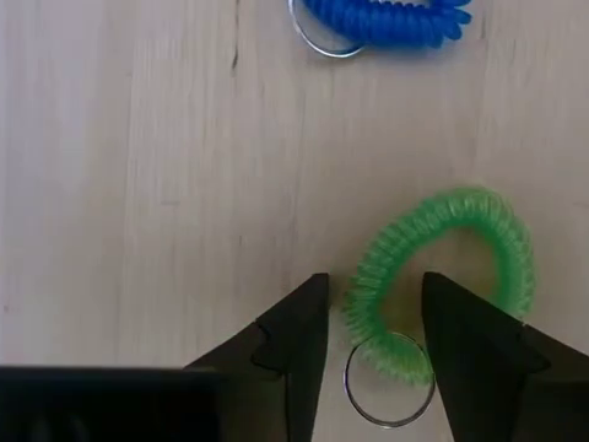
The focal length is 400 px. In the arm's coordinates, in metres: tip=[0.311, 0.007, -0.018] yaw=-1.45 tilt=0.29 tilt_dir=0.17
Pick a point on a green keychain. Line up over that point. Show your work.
Green keychain: pixel (512, 259)
Where the gripper would land: (377, 294)
Gap right in the image ≈ 0.034 m
Gap up in the image ≈ 0.010 m
Image right, in the arm's axes = (cos(yaw), sin(yaw)) = (cos(-1.45), sin(-1.45)) = (0.121, -0.993)
Image up, in the arm's axes = (-sin(yaw), cos(yaw)) = (0.993, 0.121)
Move = gap right · image right + gap up · image up = 0.034 · (0.121, -0.993) + 0.010 · (0.993, 0.121) = (0.014, -0.033) m
Goal = tip + move = (0.311, 0.007) + (0.014, -0.033) = (0.325, -0.026) m
Distance to move = √(0.014² + (-0.033)²) = 0.036 m
Lined up before the move (within 0.02 m)? 0.036 ≥ 0.02, so no
